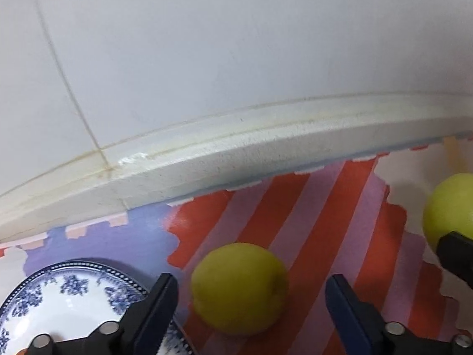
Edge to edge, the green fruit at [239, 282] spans 4.7 centimeters.
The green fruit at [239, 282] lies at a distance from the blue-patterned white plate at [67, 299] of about 13.8 centimeters.
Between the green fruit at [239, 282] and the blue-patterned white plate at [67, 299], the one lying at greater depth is the blue-patterned white plate.
